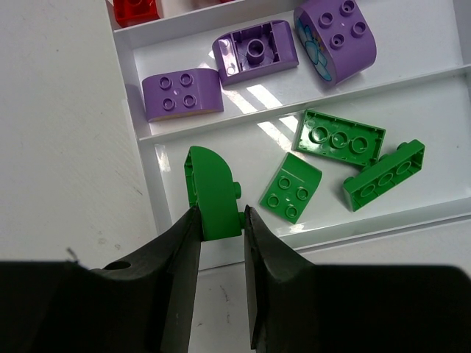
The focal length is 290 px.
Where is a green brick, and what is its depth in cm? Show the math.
Position in the image: (295, 183)
Edge pixels: (276, 214), (306, 163)
Apparent span = sqrt((306 - 276)**2 + (214 - 163)**2) = 59 px
True span ~ 4.7 cm
Depth = focal length * true span / apparent span = 290 * 4.7 / 59 = 23.1 cm
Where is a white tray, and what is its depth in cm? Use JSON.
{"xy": [413, 95], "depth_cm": 23.1}
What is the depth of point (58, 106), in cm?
24.8
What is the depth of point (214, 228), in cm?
13.6
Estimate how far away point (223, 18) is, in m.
0.22
